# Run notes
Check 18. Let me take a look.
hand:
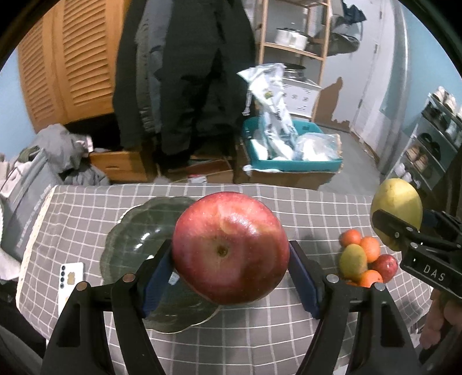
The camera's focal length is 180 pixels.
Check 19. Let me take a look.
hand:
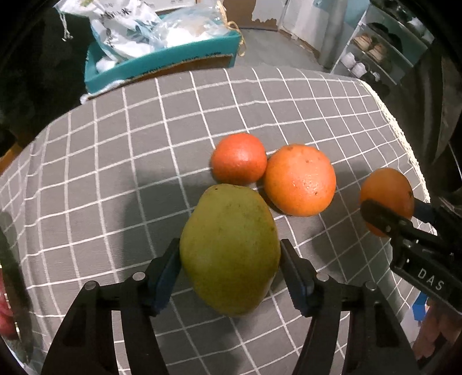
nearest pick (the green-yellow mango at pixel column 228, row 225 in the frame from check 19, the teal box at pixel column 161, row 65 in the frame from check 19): green-yellow mango
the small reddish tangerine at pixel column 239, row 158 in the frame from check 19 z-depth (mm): 130
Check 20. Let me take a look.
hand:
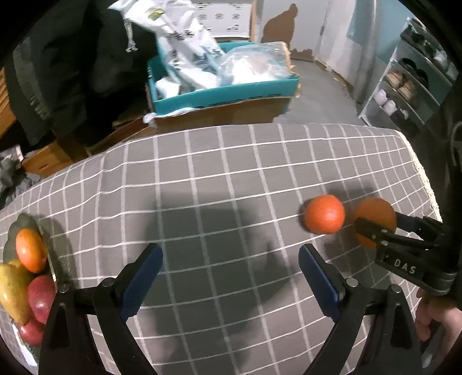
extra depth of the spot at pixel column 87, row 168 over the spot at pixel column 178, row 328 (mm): 64
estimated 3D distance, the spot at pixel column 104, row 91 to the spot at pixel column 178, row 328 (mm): 576
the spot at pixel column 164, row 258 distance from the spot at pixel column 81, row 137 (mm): 739
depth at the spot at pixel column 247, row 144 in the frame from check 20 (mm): 220
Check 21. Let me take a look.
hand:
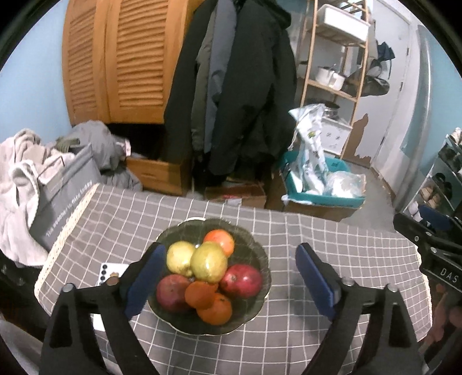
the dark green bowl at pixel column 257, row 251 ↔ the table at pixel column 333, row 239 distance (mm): 234
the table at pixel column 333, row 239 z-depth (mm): 413
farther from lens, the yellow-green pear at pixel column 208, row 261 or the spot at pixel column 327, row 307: yellow-green pear at pixel column 208, row 261
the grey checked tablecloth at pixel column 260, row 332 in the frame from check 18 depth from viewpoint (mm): 198
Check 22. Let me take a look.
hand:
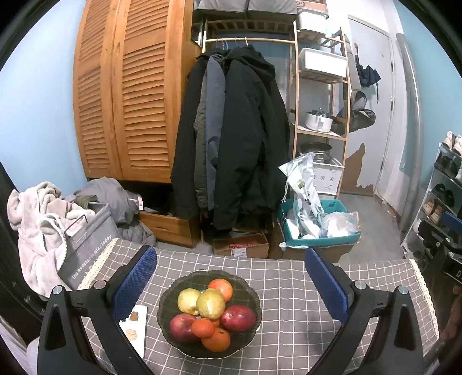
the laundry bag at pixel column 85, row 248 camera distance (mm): 411
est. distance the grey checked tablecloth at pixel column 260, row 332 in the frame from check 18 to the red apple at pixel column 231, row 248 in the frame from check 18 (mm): 221
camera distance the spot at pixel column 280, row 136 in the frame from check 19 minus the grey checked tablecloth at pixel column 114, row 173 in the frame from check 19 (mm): 45
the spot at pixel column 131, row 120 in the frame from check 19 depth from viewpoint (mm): 162
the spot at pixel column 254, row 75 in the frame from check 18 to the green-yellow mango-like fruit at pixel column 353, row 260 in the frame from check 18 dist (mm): 523
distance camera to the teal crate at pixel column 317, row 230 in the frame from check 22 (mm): 678
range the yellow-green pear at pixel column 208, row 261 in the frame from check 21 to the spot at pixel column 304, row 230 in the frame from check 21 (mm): 276
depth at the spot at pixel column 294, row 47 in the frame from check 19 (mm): 1055
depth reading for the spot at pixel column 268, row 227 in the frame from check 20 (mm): 191
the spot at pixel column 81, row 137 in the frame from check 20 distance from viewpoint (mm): 537
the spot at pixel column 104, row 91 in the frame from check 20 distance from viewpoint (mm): 363
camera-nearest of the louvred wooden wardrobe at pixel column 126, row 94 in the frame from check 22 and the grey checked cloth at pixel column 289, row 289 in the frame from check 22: grey checked cloth
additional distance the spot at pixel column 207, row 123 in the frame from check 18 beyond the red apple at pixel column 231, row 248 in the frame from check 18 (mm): 538
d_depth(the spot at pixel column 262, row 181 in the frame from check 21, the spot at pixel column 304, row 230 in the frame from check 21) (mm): 538
